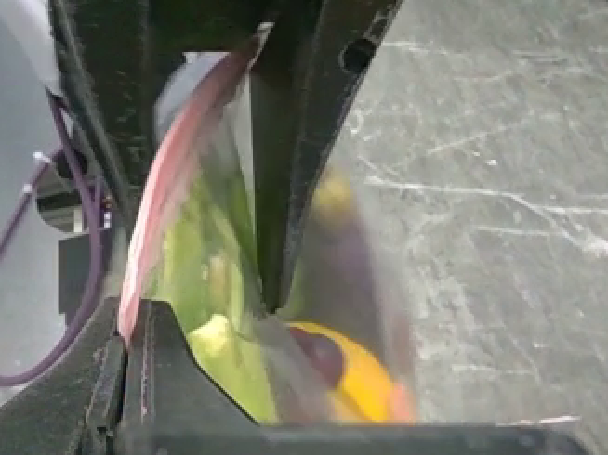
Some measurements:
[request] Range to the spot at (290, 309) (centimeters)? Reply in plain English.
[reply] From the lens, the spot at (290, 309) is about 23.8 centimeters away.
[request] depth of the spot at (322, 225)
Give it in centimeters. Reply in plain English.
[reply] In this image, the depth of the spot at (322, 225) is roughly 25.6 centimeters.
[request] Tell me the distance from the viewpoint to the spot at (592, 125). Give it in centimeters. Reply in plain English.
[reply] The distance from the camera to the spot at (592, 125) is 63.1 centimeters.
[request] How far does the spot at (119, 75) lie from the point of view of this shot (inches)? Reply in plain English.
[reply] Seen from the camera, the spot at (119, 75) lies at a depth of 7.0 inches.
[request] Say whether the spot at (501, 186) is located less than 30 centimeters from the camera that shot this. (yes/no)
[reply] No
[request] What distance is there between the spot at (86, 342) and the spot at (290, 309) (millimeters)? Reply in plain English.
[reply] A straight line from the spot at (86, 342) to the spot at (290, 309) would be 125 millimeters long.
